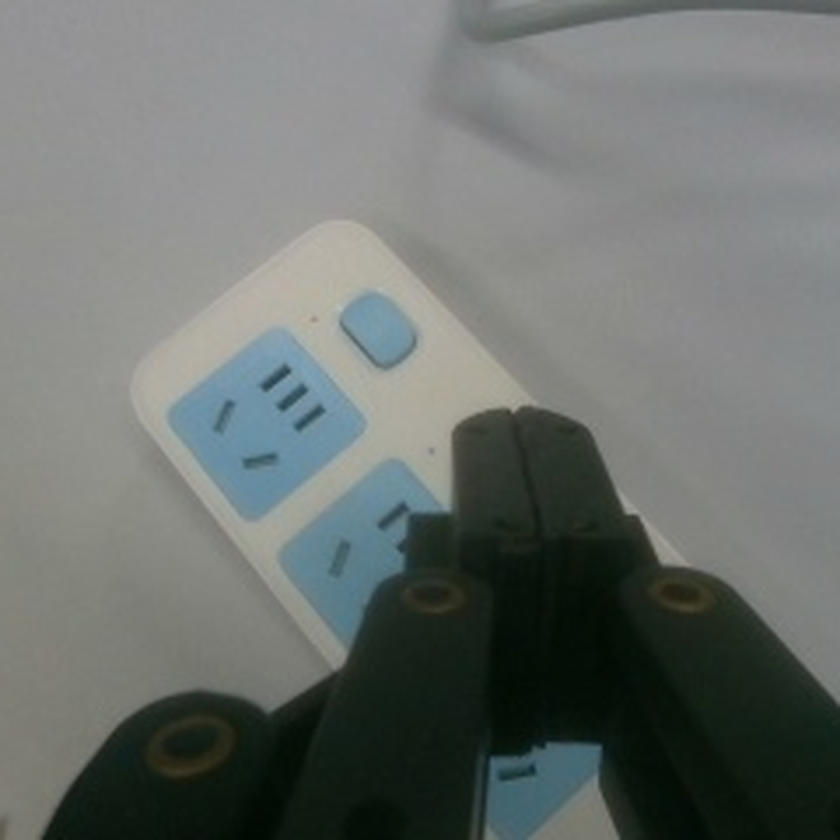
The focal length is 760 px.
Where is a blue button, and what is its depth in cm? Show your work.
Position in the image: (372, 320)
Opposite edges: (354, 299), (405, 357)
Size in the image = √((405 - 354)² + (357 - 299)²) = 77 px
Real size ≈ 1.8 cm
Distance from the camera = focal length × real size / size in the image = 760 × 1.8 / 77 = 17.8 cm
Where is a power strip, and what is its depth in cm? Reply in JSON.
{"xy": [306, 393], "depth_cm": 17.3}
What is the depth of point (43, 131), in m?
0.229
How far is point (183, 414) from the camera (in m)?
0.173
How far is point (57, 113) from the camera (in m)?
0.230
